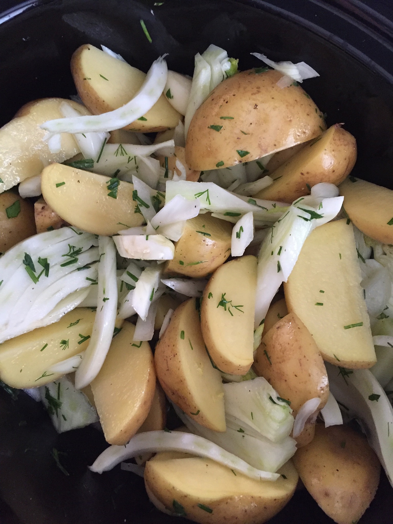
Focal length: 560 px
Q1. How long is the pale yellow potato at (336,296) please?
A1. 5.8 centimeters

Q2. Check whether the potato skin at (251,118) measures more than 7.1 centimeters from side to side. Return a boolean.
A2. false

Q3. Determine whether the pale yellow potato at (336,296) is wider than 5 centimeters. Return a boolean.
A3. false

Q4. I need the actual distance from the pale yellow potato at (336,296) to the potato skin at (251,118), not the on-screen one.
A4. 8.0 centimeters

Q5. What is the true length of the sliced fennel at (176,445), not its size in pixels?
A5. 7.2 centimeters

